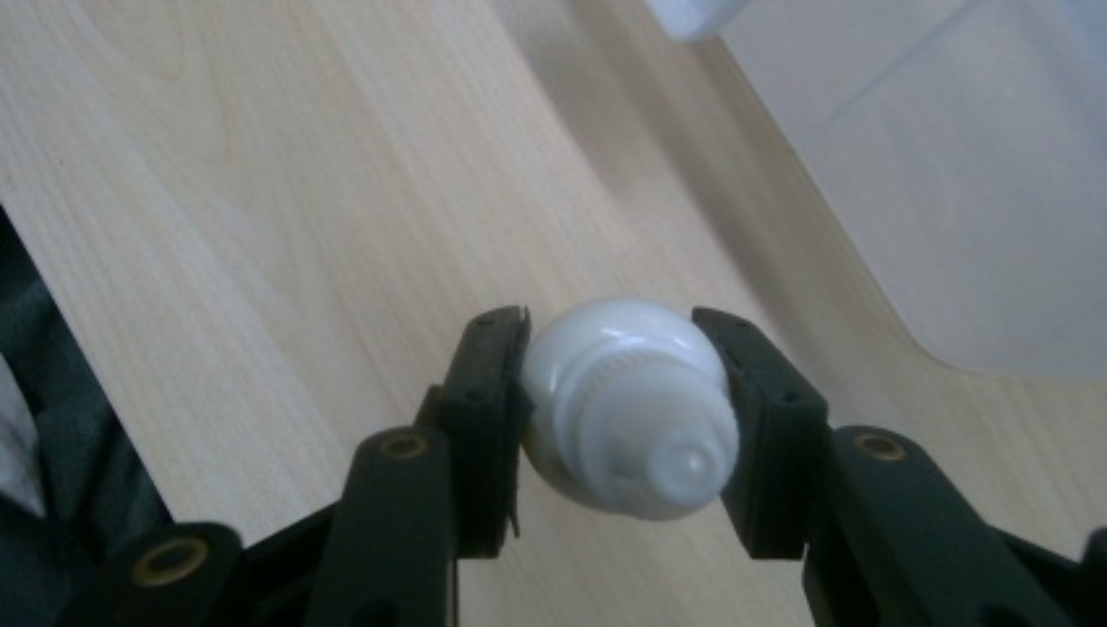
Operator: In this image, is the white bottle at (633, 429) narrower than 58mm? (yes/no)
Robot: Yes
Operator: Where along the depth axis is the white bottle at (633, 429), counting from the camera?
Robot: Roughly 6.9cm
